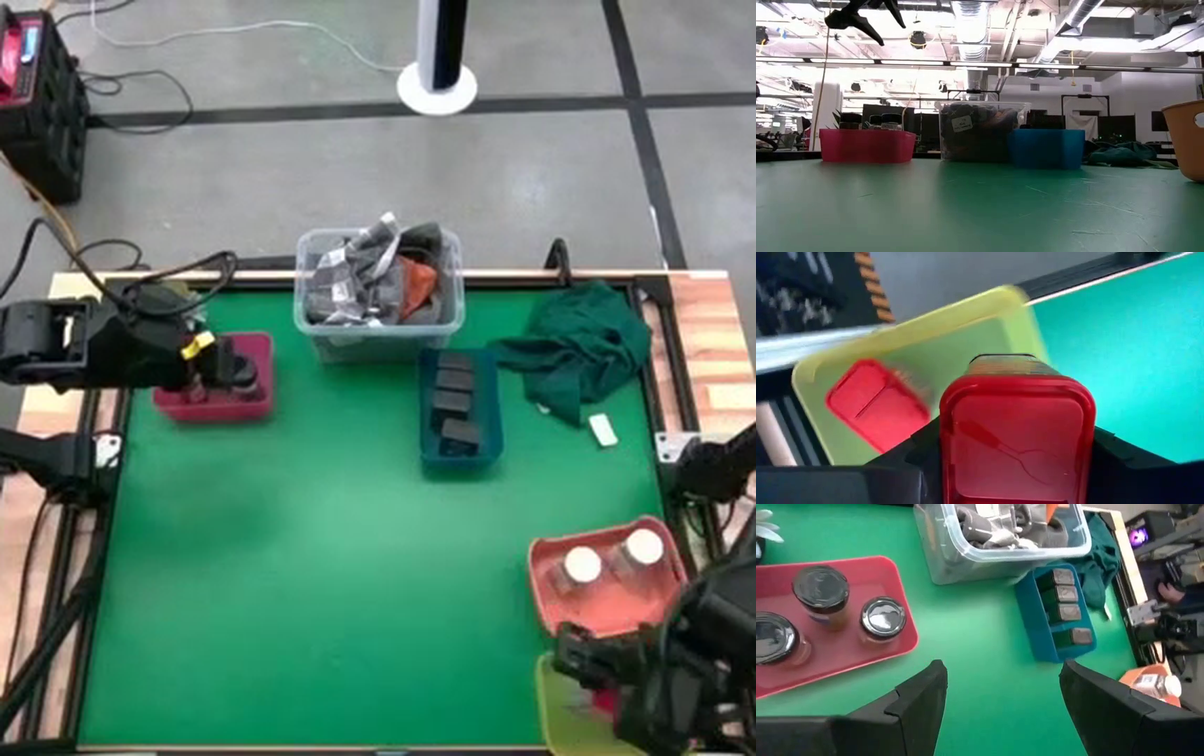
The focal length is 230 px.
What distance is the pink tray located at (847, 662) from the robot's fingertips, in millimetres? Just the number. 271
